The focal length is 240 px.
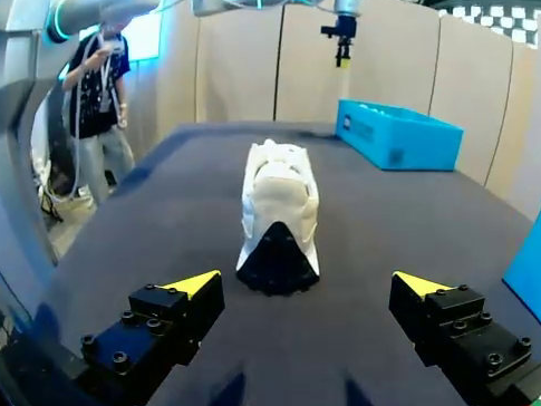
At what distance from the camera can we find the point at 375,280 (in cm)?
24.9

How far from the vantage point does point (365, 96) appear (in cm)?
175.7

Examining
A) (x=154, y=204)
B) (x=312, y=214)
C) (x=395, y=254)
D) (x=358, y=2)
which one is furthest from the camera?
(x=358, y=2)

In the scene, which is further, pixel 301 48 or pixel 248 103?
pixel 248 103

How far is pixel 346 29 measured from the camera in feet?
1.865

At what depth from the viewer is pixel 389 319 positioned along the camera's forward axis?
0.654 ft

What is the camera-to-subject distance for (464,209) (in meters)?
0.377

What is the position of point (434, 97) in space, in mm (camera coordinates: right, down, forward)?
(1437, -948, 1567)

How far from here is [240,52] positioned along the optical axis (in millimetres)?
1580

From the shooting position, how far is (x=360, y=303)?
222 mm

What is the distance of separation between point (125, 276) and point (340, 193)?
392mm

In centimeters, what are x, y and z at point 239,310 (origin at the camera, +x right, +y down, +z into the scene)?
(-3.5, 10.9, 22.1)

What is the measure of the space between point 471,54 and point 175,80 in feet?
8.846

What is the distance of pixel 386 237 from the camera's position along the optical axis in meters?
0.320

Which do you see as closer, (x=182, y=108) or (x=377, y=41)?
(x=377, y=41)

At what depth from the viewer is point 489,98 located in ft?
4.169

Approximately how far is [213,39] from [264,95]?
71.6cm

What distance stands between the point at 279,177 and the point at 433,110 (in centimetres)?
218.0

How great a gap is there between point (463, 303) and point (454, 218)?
0.415 metres

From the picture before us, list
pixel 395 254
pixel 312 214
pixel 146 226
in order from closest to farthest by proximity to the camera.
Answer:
pixel 312 214 < pixel 395 254 < pixel 146 226

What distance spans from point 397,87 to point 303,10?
103.6 centimetres

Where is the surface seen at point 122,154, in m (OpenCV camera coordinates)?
(-1.030, -0.307, 1.354)

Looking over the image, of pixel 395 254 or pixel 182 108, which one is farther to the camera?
pixel 182 108
